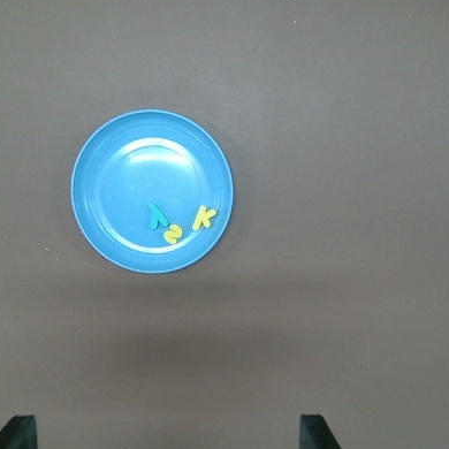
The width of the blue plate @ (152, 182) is 20 cm.
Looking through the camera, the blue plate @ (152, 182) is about 56 cm away.
